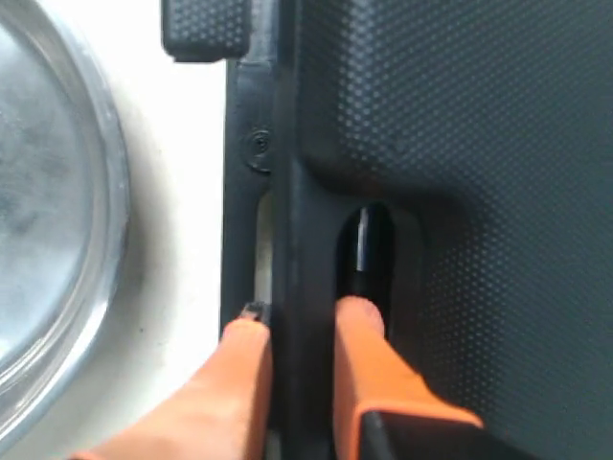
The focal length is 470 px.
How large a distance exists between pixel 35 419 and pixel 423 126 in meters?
0.174

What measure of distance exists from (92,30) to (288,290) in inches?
6.29

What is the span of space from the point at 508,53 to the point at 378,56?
0.025 meters

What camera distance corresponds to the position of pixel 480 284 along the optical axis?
0.098 meters

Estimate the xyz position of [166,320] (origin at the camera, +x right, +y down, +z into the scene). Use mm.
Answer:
(-62, 49, 212)

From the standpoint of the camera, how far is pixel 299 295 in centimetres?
9.7

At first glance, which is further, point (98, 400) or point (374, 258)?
point (98, 400)

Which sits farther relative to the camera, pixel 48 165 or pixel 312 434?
pixel 48 165

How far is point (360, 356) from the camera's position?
88mm

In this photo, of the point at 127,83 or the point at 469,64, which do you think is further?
the point at 127,83

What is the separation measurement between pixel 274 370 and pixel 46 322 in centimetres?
15.1

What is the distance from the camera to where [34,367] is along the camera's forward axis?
19.8cm

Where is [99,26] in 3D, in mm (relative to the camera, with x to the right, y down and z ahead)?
(-86, -76, 198)

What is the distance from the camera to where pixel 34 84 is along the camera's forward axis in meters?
0.198

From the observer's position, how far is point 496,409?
0.325ft

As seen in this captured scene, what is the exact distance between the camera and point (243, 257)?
14.0 centimetres

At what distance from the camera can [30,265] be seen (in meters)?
0.203

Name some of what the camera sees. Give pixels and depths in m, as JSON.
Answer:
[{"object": "bowl", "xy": [57, 192], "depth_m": 0.202}]
